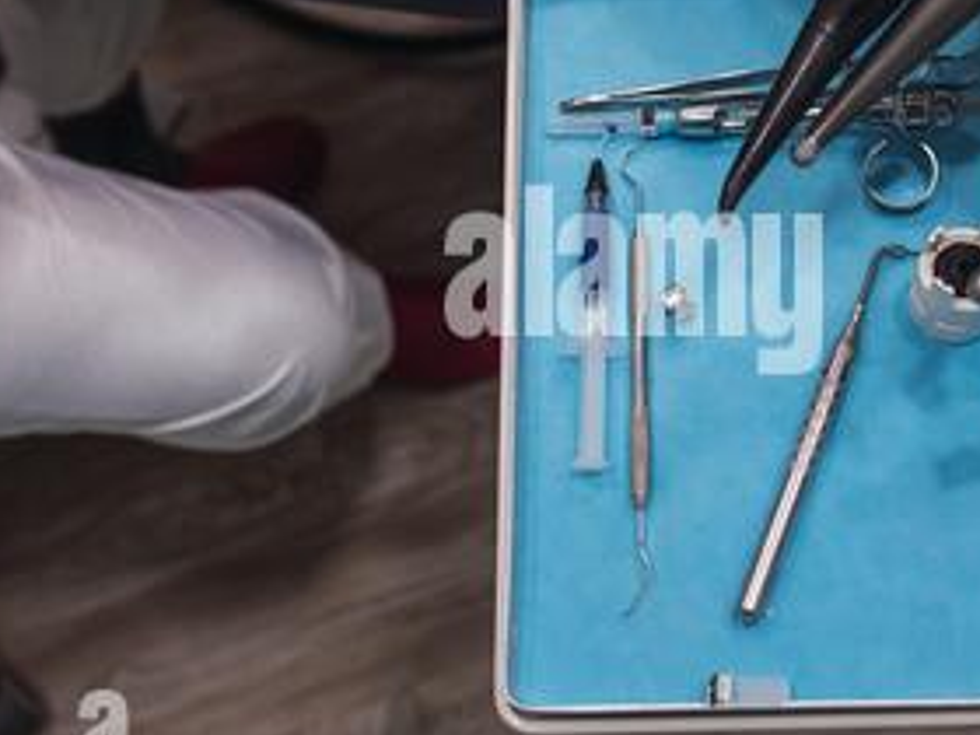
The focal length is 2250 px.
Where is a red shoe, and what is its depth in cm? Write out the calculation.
Pixel: (264, 159)
Edge pixels: (187, 166), (327, 155)
Span in the image = √((327 − 187)² + (166 − 155)²) = 140 px
Physical span ≈ 8.1 cm
Depth = focal length × physical span / span in the image = 2250 × 8.1 / 140 = 130.2 cm
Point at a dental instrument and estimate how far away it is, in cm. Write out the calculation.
Pixel: (638, 390)
Edge pixels: (635, 148), (638, 607)
Span in the image = √((638 − 635)² + (607 − 148)²) = 459 px
Physical span ≈ 16.5 cm
Depth = focal length × physical span / span in the image = 2250 × 16.5 / 459 = 80.9 cm
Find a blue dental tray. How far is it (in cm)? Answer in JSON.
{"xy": [904, 442], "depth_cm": 81.3}
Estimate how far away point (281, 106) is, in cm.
134.9
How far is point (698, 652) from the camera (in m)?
0.796
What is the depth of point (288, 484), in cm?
127.5
